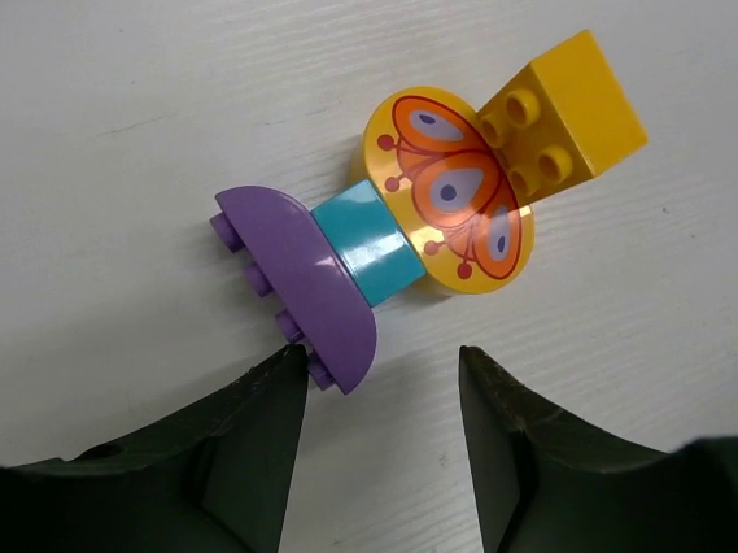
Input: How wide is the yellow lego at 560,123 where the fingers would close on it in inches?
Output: approx. 1.3 inches
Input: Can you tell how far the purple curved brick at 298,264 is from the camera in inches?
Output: approx. 5.2 inches
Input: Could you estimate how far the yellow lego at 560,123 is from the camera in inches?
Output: approx. 4.5 inches
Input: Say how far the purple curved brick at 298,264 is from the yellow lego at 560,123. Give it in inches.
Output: approx. 2.8 inches
